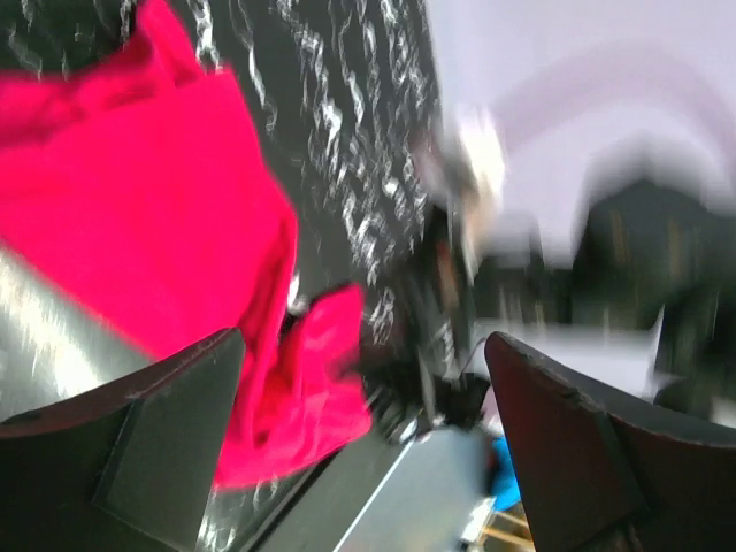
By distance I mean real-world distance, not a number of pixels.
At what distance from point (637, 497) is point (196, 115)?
0.392m

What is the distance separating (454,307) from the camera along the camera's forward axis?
261mm

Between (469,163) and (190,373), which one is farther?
(469,163)

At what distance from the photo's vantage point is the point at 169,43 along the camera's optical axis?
1.151ft

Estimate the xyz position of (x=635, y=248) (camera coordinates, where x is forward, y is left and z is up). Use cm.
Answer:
(20.0, -11.9, 1.4)

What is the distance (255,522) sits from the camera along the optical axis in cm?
49.3

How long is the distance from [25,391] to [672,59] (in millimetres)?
767

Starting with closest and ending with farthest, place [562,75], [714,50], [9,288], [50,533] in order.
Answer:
1. [50,533]
2. [9,288]
3. [714,50]
4. [562,75]

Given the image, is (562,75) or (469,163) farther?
(562,75)

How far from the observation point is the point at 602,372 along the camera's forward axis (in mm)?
758

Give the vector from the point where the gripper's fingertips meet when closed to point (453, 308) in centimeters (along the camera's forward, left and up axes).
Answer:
(11.1, -5.1, 0.3)

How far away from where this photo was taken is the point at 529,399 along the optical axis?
0.111 m

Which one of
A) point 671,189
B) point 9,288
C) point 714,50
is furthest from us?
point 714,50

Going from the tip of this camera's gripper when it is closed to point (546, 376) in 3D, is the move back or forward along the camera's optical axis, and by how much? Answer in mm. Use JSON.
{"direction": "back", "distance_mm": 47}

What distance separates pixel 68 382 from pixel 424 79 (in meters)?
0.582

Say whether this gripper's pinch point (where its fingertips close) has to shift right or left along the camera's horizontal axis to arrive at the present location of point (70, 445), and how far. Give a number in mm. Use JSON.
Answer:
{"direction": "left", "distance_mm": 41}

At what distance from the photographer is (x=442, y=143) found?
23.7 centimetres

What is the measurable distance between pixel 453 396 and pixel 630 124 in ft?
1.515

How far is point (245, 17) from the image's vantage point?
41.3 cm

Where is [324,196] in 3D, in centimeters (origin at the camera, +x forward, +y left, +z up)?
(52.2, 5.2, 9.8)

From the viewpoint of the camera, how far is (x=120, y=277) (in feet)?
1.099

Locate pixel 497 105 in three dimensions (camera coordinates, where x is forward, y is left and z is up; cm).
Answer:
(71.5, -20.4, 28.1)

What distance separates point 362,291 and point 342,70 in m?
0.271

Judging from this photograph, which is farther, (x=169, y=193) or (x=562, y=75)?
(x=562, y=75)

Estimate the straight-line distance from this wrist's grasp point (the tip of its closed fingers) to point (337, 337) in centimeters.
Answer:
40.0

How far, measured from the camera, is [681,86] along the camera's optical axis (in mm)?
576
